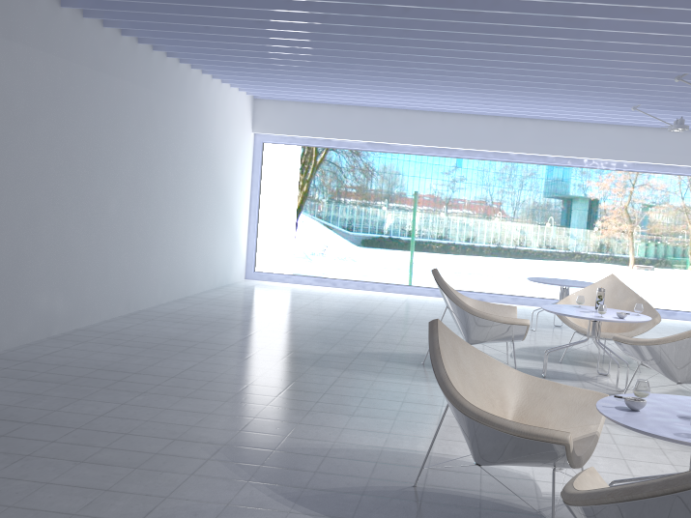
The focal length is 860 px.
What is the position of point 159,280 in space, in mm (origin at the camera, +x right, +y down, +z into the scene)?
(-1881, 224, 8830)

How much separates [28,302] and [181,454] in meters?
2.85

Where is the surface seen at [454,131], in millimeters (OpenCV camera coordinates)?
(1435, -1666, 11248)

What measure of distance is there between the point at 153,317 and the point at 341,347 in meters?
1.94

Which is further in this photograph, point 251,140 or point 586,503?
point 251,140

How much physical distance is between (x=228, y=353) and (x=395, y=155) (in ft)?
23.7

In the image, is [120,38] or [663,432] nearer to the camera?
[663,432]

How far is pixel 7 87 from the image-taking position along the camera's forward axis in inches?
231

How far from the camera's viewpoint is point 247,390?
5.36 meters

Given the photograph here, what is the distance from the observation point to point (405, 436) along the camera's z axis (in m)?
4.57

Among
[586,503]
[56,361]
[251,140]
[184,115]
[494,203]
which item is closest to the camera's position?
[586,503]

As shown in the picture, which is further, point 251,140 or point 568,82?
point 251,140

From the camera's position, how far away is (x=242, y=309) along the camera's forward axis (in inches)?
352

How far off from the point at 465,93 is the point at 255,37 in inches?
126

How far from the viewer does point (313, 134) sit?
11554mm

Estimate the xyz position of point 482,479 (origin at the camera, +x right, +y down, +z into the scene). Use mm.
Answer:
(636, 1025, 3916)

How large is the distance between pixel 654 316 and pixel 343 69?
367 cm

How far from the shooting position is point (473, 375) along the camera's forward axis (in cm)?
374

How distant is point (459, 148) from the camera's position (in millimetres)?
11253

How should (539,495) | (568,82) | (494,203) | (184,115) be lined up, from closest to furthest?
(539,495), (568,82), (184,115), (494,203)

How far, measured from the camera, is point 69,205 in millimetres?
6819

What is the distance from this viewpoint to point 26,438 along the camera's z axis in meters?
4.09

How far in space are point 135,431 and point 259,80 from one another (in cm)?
620
